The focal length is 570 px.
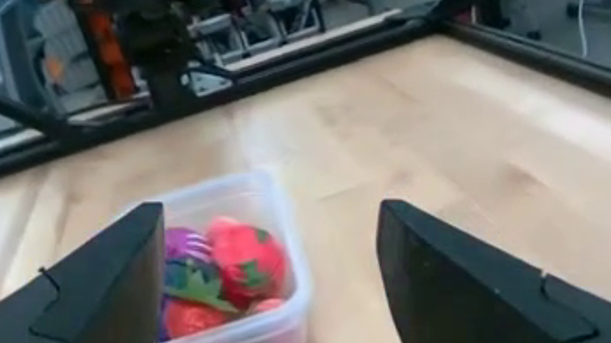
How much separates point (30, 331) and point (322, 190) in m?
0.429

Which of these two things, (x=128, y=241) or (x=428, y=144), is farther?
(x=428, y=144)

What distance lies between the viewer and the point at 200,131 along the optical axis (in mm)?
674

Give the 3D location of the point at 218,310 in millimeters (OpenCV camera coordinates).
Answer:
(-49, 75, 312)

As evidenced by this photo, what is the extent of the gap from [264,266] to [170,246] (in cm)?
6.9

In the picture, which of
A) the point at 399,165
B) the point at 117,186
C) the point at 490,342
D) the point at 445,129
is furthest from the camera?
the point at 117,186

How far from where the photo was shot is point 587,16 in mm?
3073

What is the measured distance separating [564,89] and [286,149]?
0.253m

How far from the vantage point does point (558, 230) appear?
37.7 cm

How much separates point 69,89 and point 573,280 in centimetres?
271.2

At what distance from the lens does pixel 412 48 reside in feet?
2.462

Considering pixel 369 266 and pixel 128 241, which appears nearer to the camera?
pixel 128 241

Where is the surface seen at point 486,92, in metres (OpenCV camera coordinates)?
(0.169, -0.076, 0.574)

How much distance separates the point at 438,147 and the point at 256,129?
0.704 feet

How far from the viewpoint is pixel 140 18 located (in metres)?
0.667

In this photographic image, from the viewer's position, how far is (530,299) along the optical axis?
0.072 meters

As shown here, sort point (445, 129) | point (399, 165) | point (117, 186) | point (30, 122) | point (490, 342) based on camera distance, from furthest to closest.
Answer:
1. point (30, 122)
2. point (117, 186)
3. point (445, 129)
4. point (399, 165)
5. point (490, 342)

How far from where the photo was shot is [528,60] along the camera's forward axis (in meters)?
0.602

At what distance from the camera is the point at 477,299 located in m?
0.077

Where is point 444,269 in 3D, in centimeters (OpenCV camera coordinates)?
(1.9, 1.3, 8.4)

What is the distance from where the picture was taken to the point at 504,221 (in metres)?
0.395

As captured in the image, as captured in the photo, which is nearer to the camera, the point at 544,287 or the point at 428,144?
the point at 544,287

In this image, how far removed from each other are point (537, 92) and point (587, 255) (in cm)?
23.2
